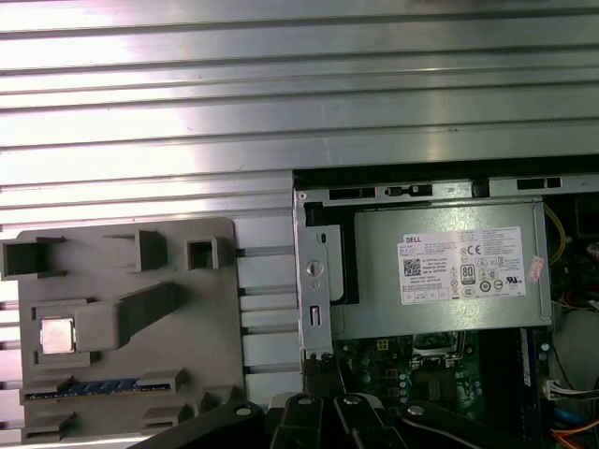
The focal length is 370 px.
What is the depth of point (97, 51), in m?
0.38
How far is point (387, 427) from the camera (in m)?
0.09
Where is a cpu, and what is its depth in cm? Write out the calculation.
Pixel: (57, 334)
Edge pixels: (58, 318), (58, 353)
Span in the image = 353 - 318 = 35 px
Physical span ≈ 3.3 cm
Distance = focal length * physical span / span in the image = 370 * 3.3 / 35 = 34.9 cm
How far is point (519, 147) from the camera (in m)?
0.39
